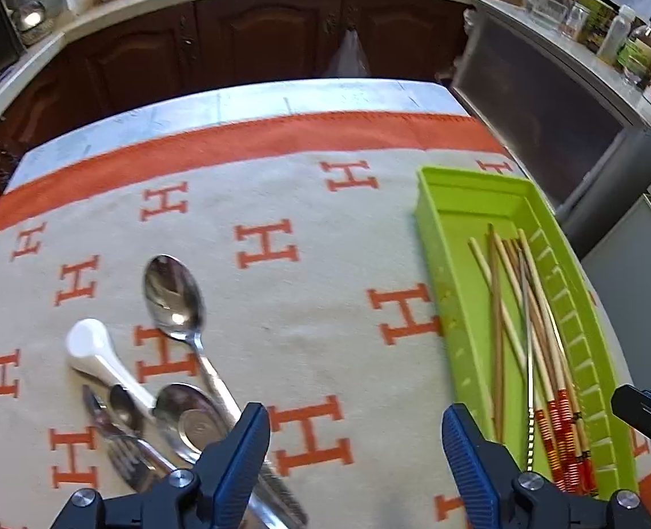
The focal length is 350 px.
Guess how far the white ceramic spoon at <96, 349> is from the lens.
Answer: 8 in.
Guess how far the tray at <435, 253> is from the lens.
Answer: 10 in.
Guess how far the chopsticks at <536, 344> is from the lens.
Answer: 9 in.
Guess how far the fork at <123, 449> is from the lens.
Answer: 7 in.
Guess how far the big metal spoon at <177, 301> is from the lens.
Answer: 9 in.
